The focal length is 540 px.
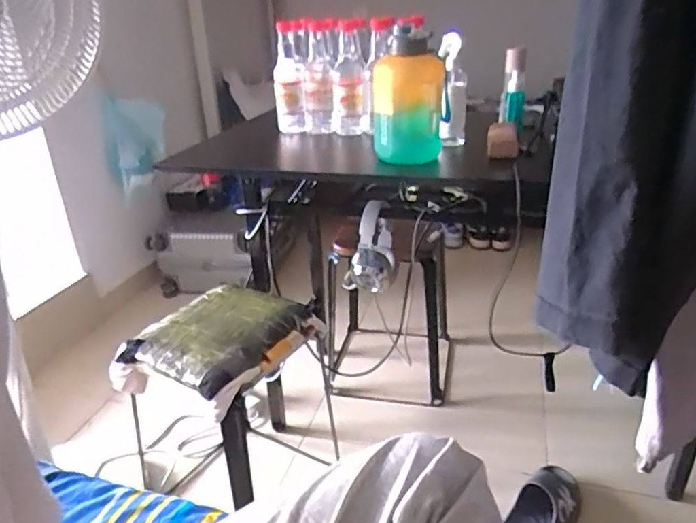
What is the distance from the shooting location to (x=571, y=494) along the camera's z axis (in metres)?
1.117

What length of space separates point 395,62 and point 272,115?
1.525 feet

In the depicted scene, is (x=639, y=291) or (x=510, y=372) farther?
(x=510, y=372)

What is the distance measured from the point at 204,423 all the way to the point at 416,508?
1104 mm

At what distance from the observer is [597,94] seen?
0.973 feet

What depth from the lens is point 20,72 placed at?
799 millimetres

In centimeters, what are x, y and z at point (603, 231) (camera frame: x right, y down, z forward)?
(14.7, -1.7, 30.9)

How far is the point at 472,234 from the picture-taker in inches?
88.83

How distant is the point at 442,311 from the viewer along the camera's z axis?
5.390ft

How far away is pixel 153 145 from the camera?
190.8 centimetres

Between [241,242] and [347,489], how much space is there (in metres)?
1.612

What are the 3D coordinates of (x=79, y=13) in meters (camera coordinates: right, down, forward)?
(-0.396, -0.366, 0.805)

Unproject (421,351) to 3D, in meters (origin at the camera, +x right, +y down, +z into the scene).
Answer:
(0.228, 0.279, 1.684)

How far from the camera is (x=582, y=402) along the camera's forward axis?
1.406m

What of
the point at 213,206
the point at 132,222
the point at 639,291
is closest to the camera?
the point at 639,291

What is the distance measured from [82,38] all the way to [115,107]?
1149 mm

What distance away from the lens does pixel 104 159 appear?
1.884 m

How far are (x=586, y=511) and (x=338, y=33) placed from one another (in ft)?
3.863

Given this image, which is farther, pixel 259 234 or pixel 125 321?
pixel 125 321

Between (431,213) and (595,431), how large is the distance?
70.9cm

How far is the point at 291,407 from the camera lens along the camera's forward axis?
1481 millimetres

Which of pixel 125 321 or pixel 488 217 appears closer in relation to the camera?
pixel 488 217

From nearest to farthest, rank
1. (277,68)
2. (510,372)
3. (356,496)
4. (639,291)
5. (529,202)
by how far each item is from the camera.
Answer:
(639,291)
(356,496)
(529,202)
(277,68)
(510,372)
